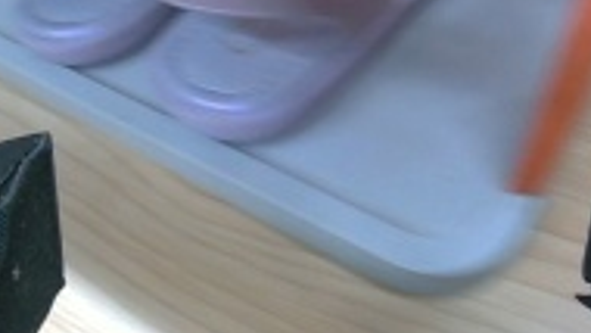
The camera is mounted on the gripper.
Is the spot at x=570, y=82 nearer to the camera than the spot at x=144, y=91, or the other way round?
The spot at x=570, y=82.
Let me know whether the spot at x=222, y=256 is farther from the camera than 300 mm.
No.
How far away from the viewer does the spot at x=135, y=88 sit?
201 mm.
Say the depth of the spot at x=474, y=287.
160 mm.
Can you tell how far the spot at x=132, y=262 is from the camera?
179 mm.
the depth at the spot at x=530, y=51?
188 mm.
